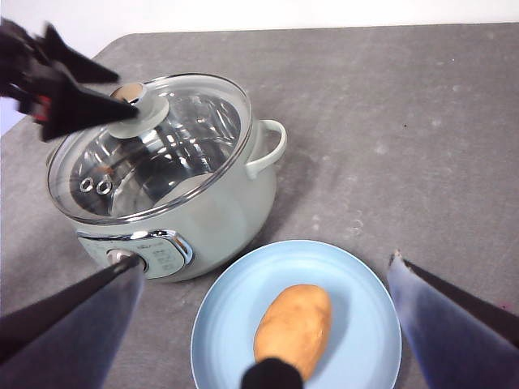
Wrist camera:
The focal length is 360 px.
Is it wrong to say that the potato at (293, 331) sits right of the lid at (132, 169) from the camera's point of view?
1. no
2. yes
1. no
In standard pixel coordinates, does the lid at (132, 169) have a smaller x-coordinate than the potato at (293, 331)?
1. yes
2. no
1. yes
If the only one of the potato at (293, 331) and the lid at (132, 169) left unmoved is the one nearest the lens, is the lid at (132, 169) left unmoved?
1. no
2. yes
1. no
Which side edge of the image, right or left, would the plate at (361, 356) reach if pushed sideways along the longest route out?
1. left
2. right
1. left
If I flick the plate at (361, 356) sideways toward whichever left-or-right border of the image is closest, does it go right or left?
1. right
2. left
1. right
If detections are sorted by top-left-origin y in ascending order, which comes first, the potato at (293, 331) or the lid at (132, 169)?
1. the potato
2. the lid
2. the lid
